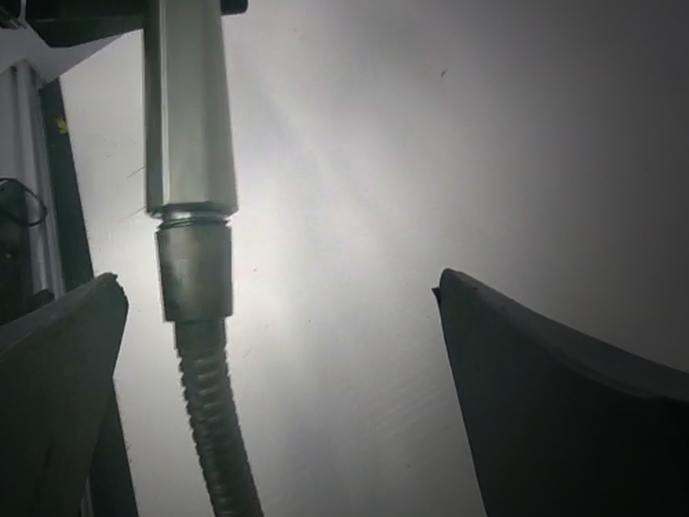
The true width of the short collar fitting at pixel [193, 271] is 2.0 centimeters.
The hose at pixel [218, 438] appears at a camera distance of 14.6 centimeters.
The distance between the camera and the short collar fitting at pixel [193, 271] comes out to 14.7 centimeters.
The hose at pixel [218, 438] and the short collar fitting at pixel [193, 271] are 4.6 centimeters apart.
